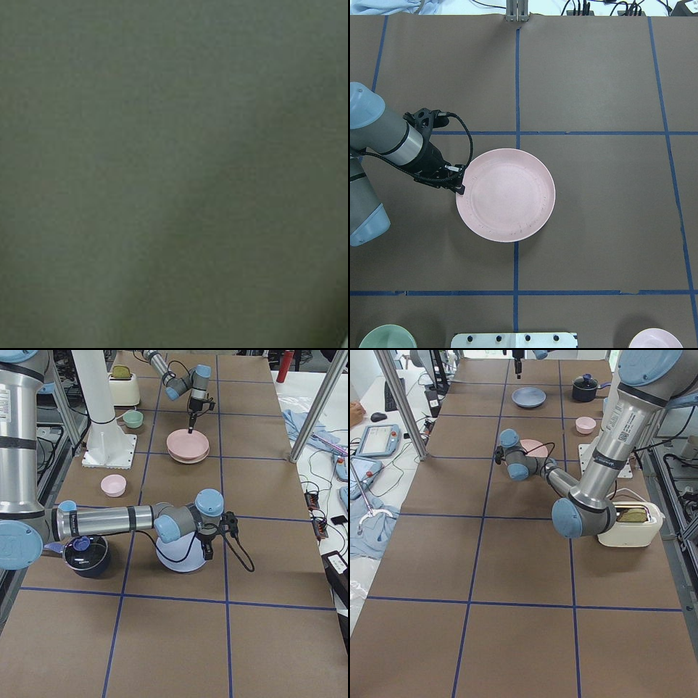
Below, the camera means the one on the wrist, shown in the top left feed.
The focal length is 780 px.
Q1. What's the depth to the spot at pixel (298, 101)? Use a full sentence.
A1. Along the camera's viewing axis, the spot at pixel (298, 101) is 18.2 cm out.

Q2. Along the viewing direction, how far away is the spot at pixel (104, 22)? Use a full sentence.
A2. Measured from the camera, the spot at pixel (104, 22) is 17.2 cm away.

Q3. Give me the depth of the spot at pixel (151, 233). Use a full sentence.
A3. In this image, the depth of the spot at pixel (151, 233) is roughly 17.4 cm.

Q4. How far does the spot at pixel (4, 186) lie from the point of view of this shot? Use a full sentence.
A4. The distance from the camera to the spot at pixel (4, 186) is 16.7 cm.

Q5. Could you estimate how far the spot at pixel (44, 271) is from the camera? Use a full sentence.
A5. The distance from the camera to the spot at pixel (44, 271) is 16.9 cm.

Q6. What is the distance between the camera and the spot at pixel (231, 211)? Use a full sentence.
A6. The picture puts the spot at pixel (231, 211) at a depth of 17.9 cm.

